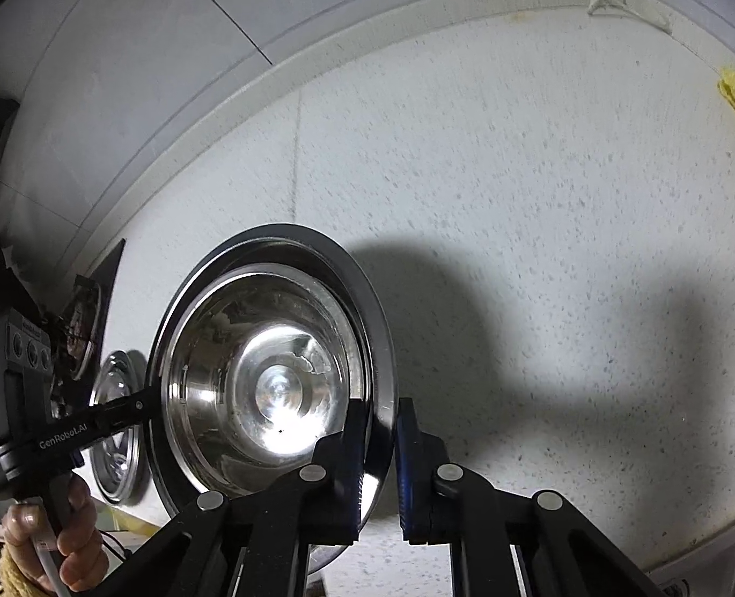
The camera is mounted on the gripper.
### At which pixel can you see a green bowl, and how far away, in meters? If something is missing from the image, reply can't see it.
can't see it

### How do the bowl at pixel (x=269, y=376) and the surface at (x=168, y=536) compare, which is closer to the camera? If something is missing from the image, reply can't see it.
surface at (x=168, y=536)

